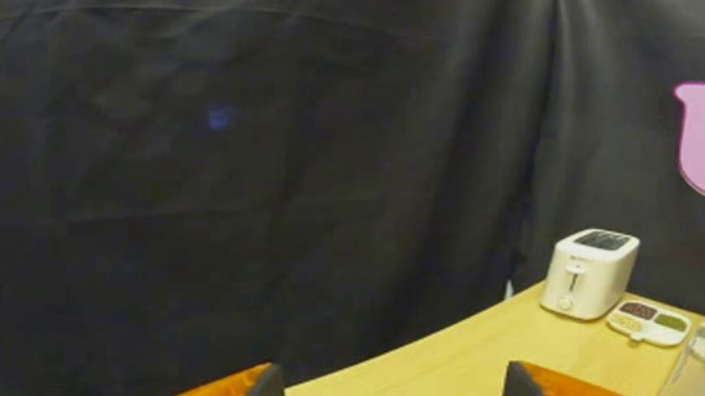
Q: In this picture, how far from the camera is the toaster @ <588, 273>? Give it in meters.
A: 0.578 m.
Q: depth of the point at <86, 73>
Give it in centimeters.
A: 50.3 cm.
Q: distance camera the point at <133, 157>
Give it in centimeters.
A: 56.6 cm.
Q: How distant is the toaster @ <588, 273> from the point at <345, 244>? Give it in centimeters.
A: 43.7 cm.
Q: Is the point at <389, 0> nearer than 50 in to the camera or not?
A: Yep.
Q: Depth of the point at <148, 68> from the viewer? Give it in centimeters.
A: 54.7 cm.
